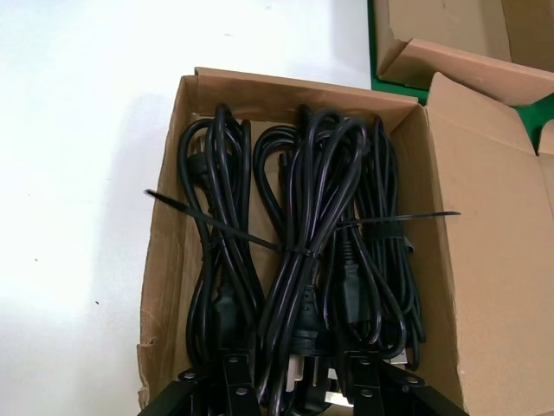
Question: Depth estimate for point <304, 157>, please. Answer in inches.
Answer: 8.4

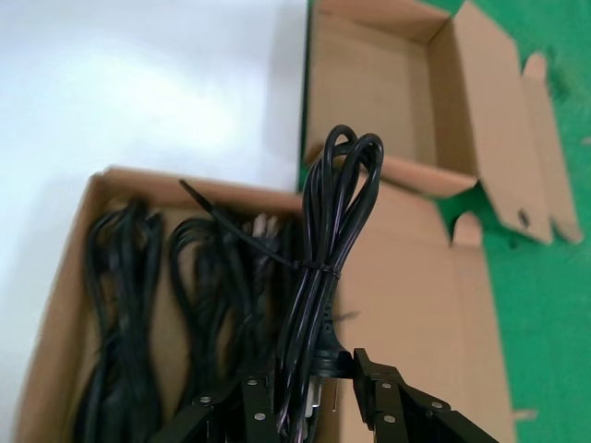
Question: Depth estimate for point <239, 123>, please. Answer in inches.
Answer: 14.6

